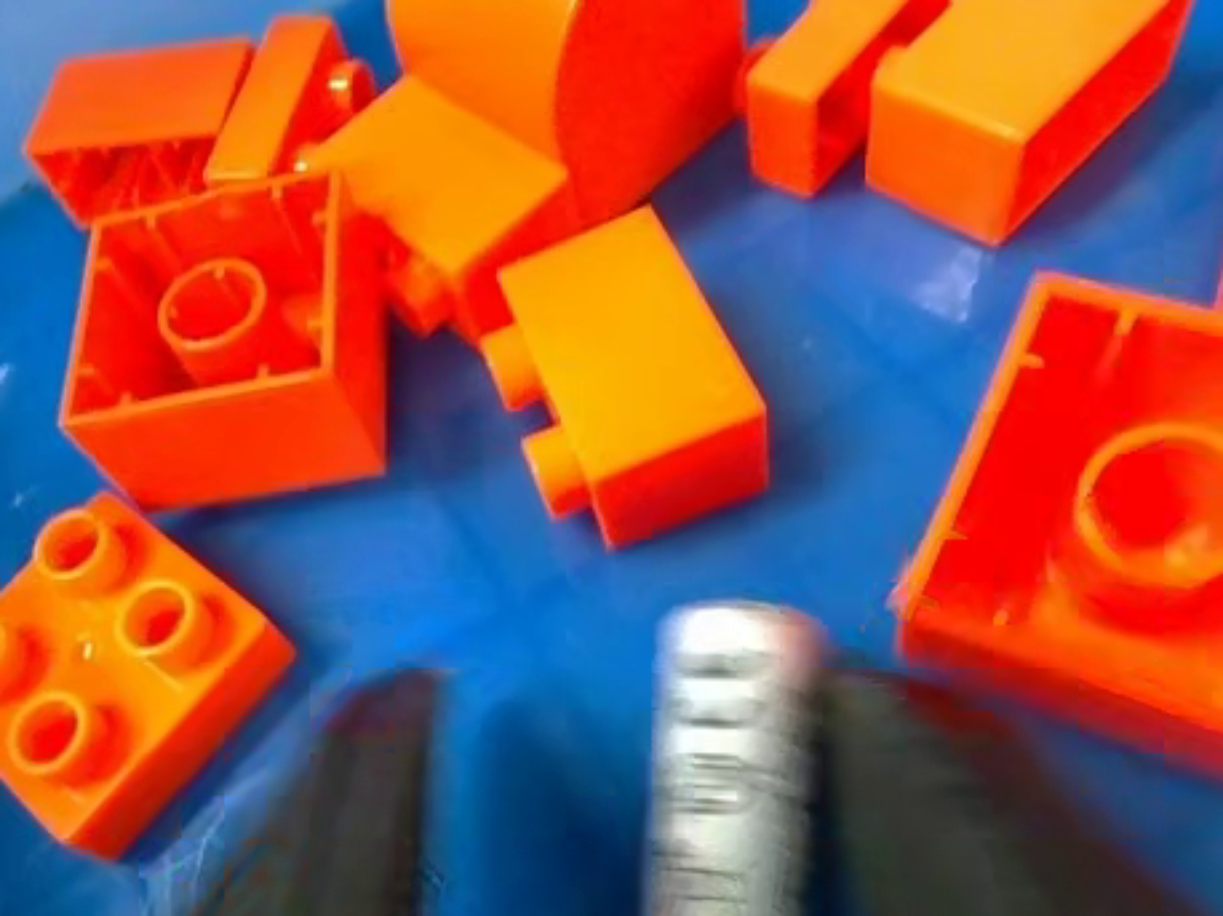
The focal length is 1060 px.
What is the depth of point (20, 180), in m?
0.163
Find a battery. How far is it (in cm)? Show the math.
Position in the image: (719, 879)
Endpoints: (643, 884), (806, 893)
Size in pixels = √((806 - 643)² + (893 - 884)²) = 163 px
Real size ≈ 1.4 cm
Distance = focal length × real size / size in pixels = 1060 × 1.4 / 163 = 9.1 cm
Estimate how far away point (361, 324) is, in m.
0.122
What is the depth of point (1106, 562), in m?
0.089
